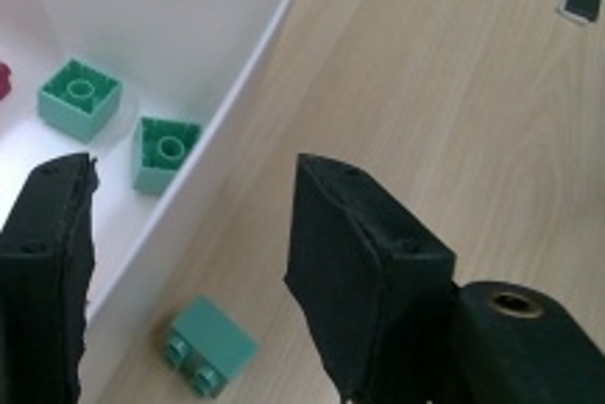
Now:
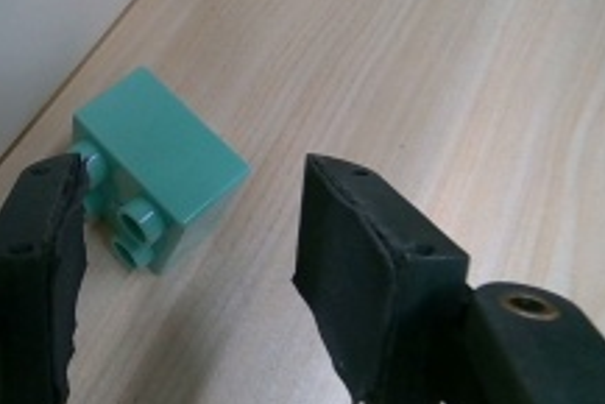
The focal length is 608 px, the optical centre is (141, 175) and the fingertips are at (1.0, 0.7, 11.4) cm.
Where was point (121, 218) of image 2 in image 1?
[195, 374]
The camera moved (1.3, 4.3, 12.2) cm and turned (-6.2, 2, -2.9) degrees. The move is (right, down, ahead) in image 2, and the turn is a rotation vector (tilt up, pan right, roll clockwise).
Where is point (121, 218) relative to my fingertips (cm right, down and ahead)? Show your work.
Match in image 1: (195, 374)
Lens distortion: small
With the camera's turn undone = (195, 374) rotated by (6.2, -2, 2.9) degrees = (164, 305)
Shift in y = 305 - 218 = 87 px
Pixels from centre = 305 - 175 = 130 px
Depth = (focal length · move down - pixels from centre · move ahead) / shift = (608 · 4.3 - 130 · 12.2) / 87 = (2614.4 - 1586) / 87 = 1028.4 / 87 = 11.8 cm
Right of the camera = (x - centre x) · depth / focal length = (121 - 141) · 11.8 / 608 = -0.4 cm
Down from the camera = (y - centre y) · depth / focal length = (218 - 175) · 11.8 / 608 = 0.8 cm
From the fingertips = (right, down, depth) - fingertips = (-0.4, 0.8, 11.8) - (1.0, 0.7, 11.4) = (-1.4, 0.1, 0.4) cm
Between the fingers? yes
